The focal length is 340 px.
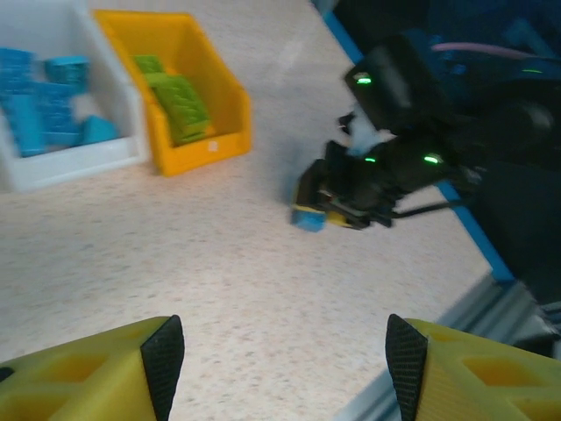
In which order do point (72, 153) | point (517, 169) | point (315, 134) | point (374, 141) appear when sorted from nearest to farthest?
point (72, 153), point (374, 141), point (315, 134), point (517, 169)

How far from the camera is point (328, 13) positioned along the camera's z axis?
79.6cm

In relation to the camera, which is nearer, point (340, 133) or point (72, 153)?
point (72, 153)

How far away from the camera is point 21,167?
0.277 meters

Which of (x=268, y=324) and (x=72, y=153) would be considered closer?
(x=72, y=153)

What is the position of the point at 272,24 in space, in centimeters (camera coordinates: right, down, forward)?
(-1.6, -35.1, 64.0)

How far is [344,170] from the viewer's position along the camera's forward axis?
0.353m

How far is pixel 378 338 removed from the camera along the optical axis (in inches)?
16.45

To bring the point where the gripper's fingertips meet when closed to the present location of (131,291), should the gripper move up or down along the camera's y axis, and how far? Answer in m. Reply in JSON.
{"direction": "down", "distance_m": 0.041}

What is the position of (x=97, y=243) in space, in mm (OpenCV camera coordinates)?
(-172, 31, 319)

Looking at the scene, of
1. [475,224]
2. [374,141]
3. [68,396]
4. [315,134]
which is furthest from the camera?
[475,224]

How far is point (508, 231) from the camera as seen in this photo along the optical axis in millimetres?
626

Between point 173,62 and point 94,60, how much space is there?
12.4 cm

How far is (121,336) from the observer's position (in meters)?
0.076

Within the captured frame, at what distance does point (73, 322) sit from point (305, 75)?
51.7 centimetres

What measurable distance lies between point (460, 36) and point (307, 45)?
27.9cm

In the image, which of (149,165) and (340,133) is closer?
(149,165)

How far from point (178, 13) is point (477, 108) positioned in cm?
35.1

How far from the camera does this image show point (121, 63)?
33.4 cm

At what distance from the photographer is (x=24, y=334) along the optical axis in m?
0.263

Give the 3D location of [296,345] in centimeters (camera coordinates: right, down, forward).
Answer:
(1.7, 14.5, 36.5)

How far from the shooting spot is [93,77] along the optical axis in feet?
1.198

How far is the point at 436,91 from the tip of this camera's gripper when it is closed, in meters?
0.234

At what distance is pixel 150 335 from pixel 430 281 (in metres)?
0.510

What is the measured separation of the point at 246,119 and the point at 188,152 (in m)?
0.084

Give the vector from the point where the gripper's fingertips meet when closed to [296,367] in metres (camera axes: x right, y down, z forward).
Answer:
(0.016, 0.130, 0.260)

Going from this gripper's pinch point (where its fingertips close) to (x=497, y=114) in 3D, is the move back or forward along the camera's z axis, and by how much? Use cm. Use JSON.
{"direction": "forward", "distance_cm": 12.7}
